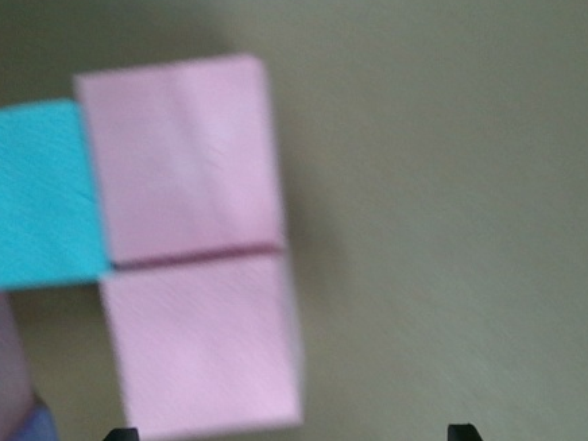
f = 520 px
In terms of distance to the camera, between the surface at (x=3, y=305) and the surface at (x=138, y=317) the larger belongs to the surface at (x=3, y=305).
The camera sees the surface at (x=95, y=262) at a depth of eighteen centimetres.
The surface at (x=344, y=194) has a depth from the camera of twenty-four centimetres.
